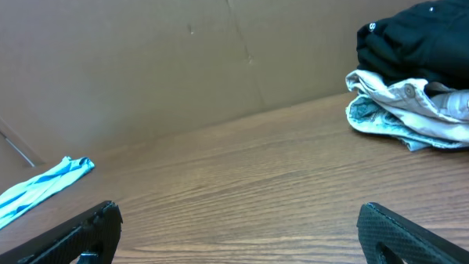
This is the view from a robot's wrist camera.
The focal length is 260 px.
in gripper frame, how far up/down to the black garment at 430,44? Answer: Go 3.0 cm up.
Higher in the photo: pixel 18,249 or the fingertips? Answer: In the photo, the fingertips appear higher than pixel 18,249.
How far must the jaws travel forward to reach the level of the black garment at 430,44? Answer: Still 24.8 cm.
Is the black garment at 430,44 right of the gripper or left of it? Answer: Right!
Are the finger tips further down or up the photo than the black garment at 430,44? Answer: In the photo, the finger tips appear further down.
